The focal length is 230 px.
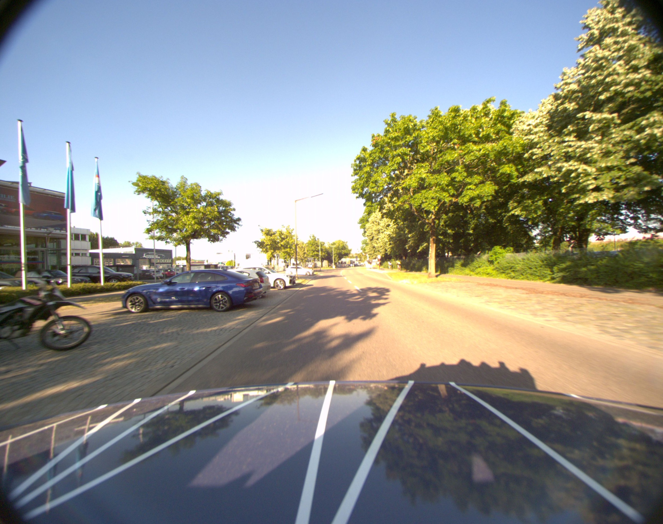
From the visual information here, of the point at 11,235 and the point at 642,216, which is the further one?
the point at 642,216

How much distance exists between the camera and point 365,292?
13765 mm

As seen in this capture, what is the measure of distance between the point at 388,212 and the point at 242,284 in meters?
17.5

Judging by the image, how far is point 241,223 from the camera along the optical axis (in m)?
19.1

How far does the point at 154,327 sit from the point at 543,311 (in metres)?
12.2

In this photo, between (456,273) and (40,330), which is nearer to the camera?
(40,330)

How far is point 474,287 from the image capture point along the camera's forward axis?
1493 centimetres

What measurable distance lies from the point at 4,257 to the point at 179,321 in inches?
890

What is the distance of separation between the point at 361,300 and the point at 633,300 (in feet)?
32.7

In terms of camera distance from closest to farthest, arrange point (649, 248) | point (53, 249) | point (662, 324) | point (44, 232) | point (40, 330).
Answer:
point (40, 330) < point (662, 324) < point (649, 248) < point (44, 232) < point (53, 249)

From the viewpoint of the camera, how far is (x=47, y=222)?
17720mm

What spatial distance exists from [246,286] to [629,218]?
34239mm

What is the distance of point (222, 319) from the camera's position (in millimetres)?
7417

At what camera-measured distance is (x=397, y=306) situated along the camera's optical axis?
361 inches

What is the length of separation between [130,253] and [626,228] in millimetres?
101938

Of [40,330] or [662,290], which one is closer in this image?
[40,330]

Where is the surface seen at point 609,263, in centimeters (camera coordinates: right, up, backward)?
(1252, 4, -1054)

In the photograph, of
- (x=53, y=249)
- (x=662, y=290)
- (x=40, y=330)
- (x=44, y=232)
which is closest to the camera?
(x=40, y=330)

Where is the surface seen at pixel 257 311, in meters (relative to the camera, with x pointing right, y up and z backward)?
(-2.79, -1.74, -8.68)

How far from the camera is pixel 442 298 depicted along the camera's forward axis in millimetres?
11323

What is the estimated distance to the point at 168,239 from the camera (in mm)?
16131

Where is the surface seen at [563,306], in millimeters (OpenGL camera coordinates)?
(8288, -1513, -8351)

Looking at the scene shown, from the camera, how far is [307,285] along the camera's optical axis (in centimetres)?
1907
